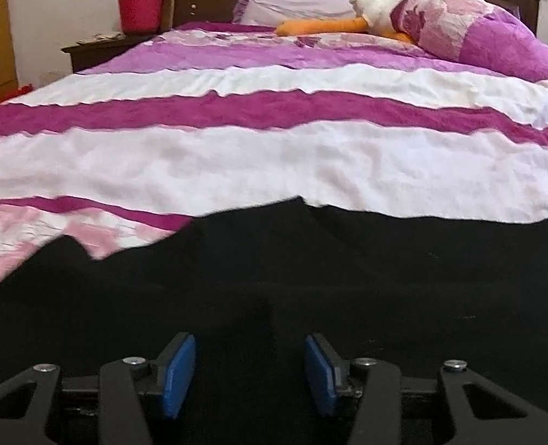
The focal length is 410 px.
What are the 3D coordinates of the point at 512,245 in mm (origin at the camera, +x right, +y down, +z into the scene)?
(171, 14, 254)

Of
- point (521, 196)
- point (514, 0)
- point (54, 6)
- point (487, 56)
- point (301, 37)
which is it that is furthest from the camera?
point (54, 6)

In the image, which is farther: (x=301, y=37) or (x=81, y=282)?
(x=301, y=37)

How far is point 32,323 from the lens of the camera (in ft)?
0.57

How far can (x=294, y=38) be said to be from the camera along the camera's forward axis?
1.27m

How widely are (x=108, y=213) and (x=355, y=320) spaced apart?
197 millimetres

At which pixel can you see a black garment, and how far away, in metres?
(414, 287), 0.218 metres

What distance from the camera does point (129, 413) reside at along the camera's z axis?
72 millimetres

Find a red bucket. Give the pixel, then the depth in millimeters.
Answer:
(139, 7), 1699 millimeters

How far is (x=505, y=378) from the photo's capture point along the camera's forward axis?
0.16m

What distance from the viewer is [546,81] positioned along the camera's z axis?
0.64m

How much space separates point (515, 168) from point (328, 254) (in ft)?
0.78

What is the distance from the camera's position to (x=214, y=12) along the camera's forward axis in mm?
1755

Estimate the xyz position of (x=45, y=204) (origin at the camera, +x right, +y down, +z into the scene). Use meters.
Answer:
(-0.190, -0.017, 0.302)

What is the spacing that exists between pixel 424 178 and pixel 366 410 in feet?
0.95

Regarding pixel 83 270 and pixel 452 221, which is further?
pixel 452 221

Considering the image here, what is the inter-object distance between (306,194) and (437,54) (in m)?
0.93

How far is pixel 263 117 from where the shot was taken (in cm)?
49.1

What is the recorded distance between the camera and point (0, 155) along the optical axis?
420mm
